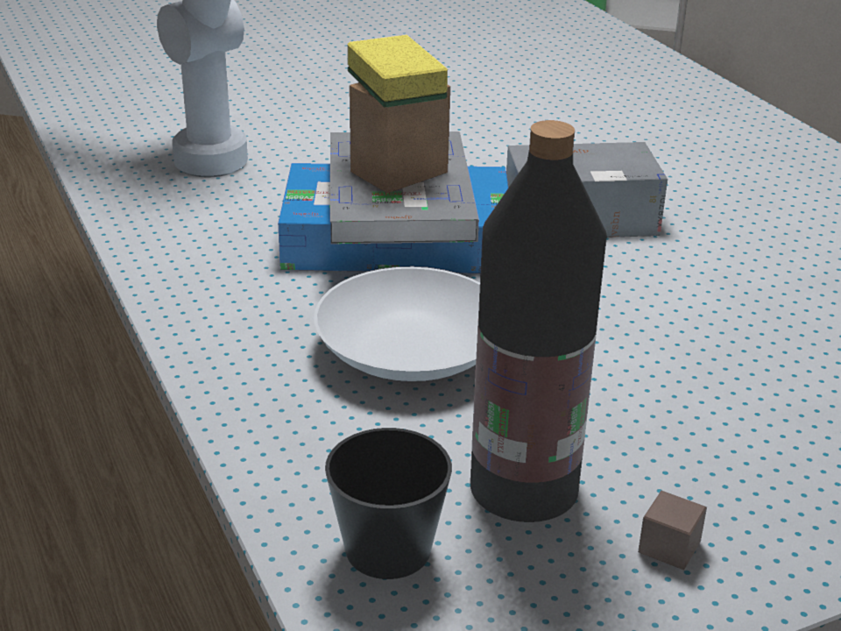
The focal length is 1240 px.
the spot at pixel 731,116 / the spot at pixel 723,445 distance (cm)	73
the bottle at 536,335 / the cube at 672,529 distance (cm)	18
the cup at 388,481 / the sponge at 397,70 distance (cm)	44
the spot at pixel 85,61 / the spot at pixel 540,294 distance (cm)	115
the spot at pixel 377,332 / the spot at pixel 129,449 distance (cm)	149
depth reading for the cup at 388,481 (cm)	94
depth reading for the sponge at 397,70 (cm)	120
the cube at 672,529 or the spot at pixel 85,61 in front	cube at 672,529
